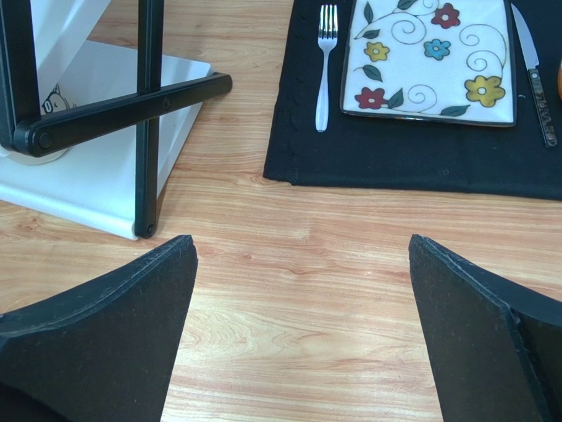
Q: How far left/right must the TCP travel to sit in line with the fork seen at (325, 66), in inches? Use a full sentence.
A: The horizontal offset in the image from the tool tip to the fork seen at (325, 66) is 1.2 in right.
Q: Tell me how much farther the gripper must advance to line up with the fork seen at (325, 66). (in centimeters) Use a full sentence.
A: Along where the gripper points, the separation between its tips and the fork seen at (325, 66) is 39.7 cm.
